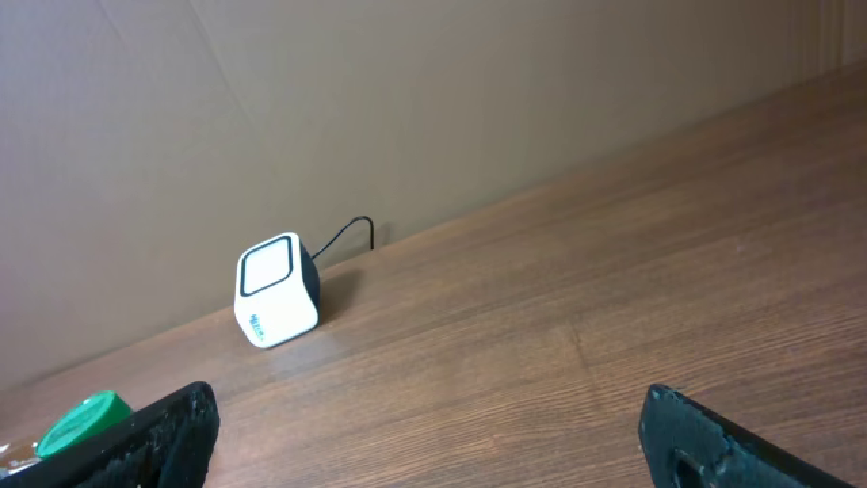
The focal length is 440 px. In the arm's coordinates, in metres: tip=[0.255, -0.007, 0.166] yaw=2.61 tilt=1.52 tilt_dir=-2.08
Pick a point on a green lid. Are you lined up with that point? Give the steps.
Green lid: pixel (103, 408)
Where the gripper would land if lowered vertically: below the picture
Offset right in the picture ≈ -0.347 m
Offset up in the picture ≈ 0.196 m
Picture right, in the arm's axes = (cos(yaw), sin(yaw)) = (cos(2.61), sin(2.61)) = (-0.862, 0.507)
Picture up, in the arm's axes = (-sin(yaw), cos(yaw)) = (-0.507, -0.862)
Move = offset right × picture right + offset up × picture up = -0.347 × (-0.862, 0.507) + 0.196 × (-0.507, -0.862) = (0.200, -0.345) m
New position = tip + move = (0.255, -0.007) + (0.200, -0.345) = (0.455, -0.352) m
Length of the move = √(0.200² + (-0.345)²) = 0.399 m
Lined up (within 0.02 m)? 0.399 ≥ 0.02, so no
